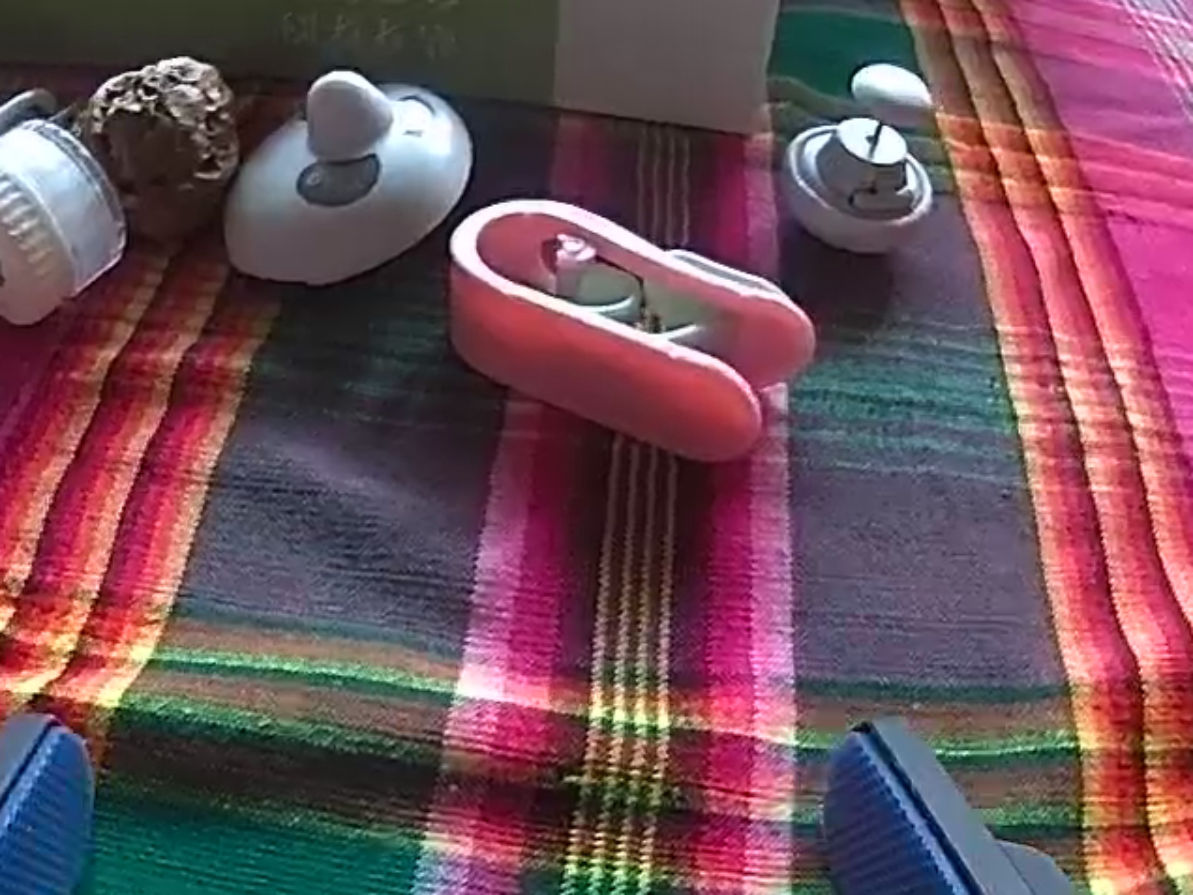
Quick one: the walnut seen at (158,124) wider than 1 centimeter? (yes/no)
yes
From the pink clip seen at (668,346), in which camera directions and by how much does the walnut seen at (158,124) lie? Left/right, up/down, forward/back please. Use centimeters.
left: 7.0 centimeters, up: 3.5 centimeters, forward: 2.2 centimeters
